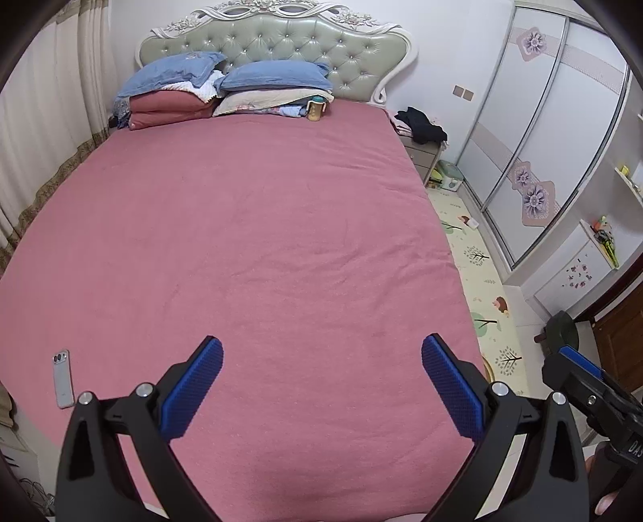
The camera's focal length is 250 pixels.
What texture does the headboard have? Button-tufted padding
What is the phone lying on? Bed
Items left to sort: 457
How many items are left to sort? 457 items
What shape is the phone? Rectangular
Distance of the spot near 314,109 from the lens? 1.185 metres
Please tell me the depth of the surface at 488,256 as seen from the camera. 1.526 metres
camera to the pink sheet near 241,225 distance pls 0.667 metres
